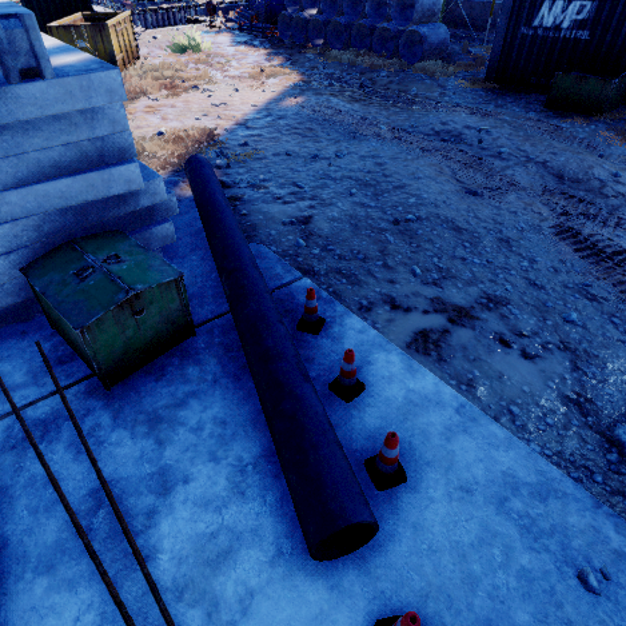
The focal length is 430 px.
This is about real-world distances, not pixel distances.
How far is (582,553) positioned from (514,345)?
1.99m

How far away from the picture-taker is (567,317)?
191 inches

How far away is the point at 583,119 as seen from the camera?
9.77 metres

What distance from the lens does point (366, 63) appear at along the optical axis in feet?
48.4

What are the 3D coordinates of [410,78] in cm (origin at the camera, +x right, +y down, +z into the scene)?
(310, -758, 1352)

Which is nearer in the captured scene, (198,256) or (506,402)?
(506,402)

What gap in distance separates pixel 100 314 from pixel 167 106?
9851 mm

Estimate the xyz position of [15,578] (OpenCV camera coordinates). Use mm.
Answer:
(-2008, 1778, 2867)

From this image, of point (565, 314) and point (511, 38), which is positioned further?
point (511, 38)

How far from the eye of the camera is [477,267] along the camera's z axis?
5.60 meters

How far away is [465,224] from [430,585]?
481cm

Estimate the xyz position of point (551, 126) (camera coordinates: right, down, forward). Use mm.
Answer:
(5140, -4067, 9319)

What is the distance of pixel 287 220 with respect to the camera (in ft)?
20.7

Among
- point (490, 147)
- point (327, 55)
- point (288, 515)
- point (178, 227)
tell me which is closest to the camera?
point (288, 515)

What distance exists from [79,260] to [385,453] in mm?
3350

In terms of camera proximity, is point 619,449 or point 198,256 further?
point 198,256

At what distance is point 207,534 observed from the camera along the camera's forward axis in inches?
122

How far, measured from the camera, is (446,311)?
4.96 metres

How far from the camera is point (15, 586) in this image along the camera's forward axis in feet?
9.30

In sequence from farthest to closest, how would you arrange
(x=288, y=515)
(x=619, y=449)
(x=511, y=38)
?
(x=511, y=38), (x=619, y=449), (x=288, y=515)

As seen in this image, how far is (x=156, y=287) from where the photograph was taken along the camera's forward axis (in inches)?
155

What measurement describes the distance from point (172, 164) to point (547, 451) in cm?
748

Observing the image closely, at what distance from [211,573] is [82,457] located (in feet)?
4.86
